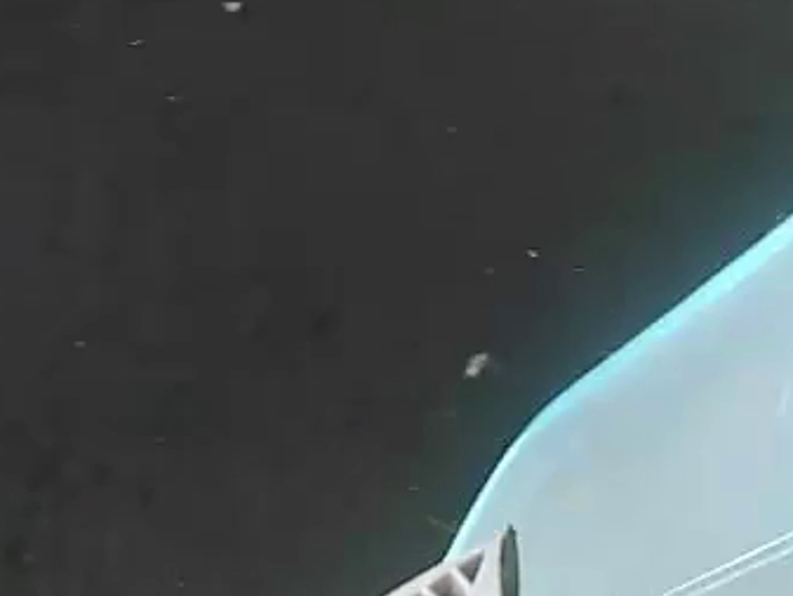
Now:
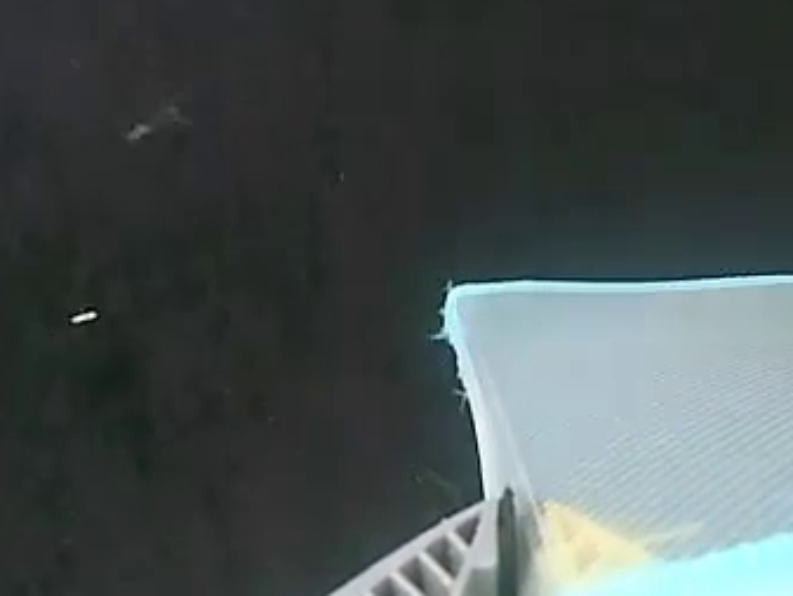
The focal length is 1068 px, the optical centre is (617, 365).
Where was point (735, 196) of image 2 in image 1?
[434, 302]
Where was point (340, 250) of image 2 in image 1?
[80, 408]
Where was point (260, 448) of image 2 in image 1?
[18, 594]
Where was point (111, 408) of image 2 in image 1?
out of view
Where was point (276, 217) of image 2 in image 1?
[16, 391]
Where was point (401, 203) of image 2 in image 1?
[134, 358]
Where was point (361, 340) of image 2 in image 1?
[109, 480]
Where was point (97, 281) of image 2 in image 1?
out of view
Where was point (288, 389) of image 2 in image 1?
[41, 536]
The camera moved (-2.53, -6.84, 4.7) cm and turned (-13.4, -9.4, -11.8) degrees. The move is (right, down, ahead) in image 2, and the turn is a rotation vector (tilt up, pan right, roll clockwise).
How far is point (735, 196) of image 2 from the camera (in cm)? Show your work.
Same point in image 1: (434, 302)
Lens distortion: small
With the camera's turn undone = (434, 302) rotated by (13.4, 9.4, 11.8) degrees = (650, 27)
Disparity in y = 27 - 196 = -169 px
Pixels from centre = 27 - 365 = -338 px
Depth = (focal length * move down - pixels from centre * move ahead) / disparity = (1068 * (-6.84) - (-338) * 4.7) / (-169) = (-7305.12 - (-1588.6)) / (-169) = -5716.52 / (-169) = 33.8 cm
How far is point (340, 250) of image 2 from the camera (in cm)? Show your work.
Same point in image 1: (80, 408)
Lens distortion: small
With the camera's turn undone = (80, 408) rotated by (13.4, 9.4, 11.8) degrees = (300, 72)
Disparity in y = 72 - 250 = -178 px
Pixels from centre = 72 - 365 = -293 px
Depth = (focal length * move down - pixels from centre * move ahead) / disparity = (1068 * (-6.84) - (-293) * 4.7) / (-178) = (-7305.12 - (-1377.1)) / (-178) = -5928.02 / (-178) = 33.3 cm
